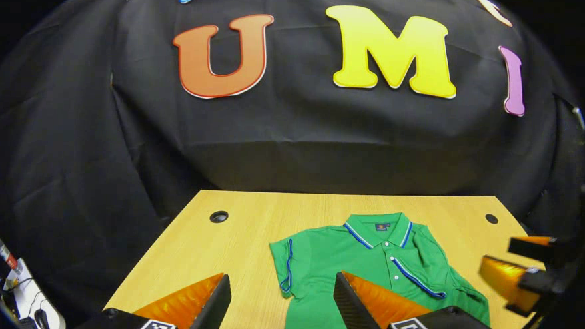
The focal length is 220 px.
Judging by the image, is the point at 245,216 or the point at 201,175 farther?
the point at 201,175

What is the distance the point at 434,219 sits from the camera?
45.8cm

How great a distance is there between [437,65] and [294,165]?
0.539 meters

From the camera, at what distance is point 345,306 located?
0.105m

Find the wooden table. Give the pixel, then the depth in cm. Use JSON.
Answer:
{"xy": [247, 229], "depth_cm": 48.3}

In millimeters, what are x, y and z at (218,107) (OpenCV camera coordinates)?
(-207, -189, 565)

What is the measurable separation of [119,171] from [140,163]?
90mm

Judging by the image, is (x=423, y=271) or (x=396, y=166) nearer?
(x=423, y=271)

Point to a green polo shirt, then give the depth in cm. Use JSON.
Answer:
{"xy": [321, 322], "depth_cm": 24.0}

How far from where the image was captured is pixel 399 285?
11.33 inches

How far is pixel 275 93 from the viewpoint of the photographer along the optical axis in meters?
0.536

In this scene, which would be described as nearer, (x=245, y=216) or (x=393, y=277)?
(x=393, y=277)

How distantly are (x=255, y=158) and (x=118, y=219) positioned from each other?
0.537 metres

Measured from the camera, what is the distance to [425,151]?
0.514 m

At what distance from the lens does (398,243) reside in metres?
0.394

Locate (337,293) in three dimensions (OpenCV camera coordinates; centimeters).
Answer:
(3.4, 10.4, 12.5)

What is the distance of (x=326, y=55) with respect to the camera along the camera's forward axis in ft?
1.584

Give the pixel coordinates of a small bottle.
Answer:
[5, 251]

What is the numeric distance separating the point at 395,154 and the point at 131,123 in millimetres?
830

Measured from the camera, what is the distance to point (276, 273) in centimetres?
35.2
